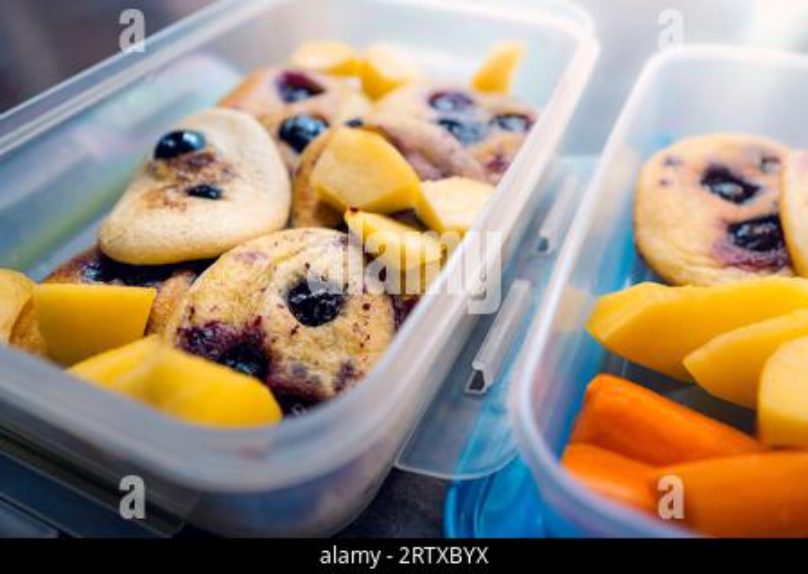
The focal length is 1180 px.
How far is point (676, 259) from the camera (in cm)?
35.4
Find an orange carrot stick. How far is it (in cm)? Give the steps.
Pixel: (652, 426)
Edges: (582, 408), (760, 451)
Span in the image = sqrt((760 - 582)**2 + (451 - 408)**2) = 183 px
Actual span ~ 4.6 cm
Distance = focal length * actual span / span in the image = 1180 * 4.6 / 183 = 29.7 cm
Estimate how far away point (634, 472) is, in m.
0.288
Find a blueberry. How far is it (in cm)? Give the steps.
Pixel: (728, 185)
Edges: (704, 174), (756, 194)
Span in the image = sqrt((756 - 704)**2 + (194 - 174)**2) = 56 px
Actual span ~ 1.8 cm
Distance = focal length * actual span / span in the image = 1180 * 1.8 / 56 = 37.9 cm
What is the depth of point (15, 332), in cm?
32.4
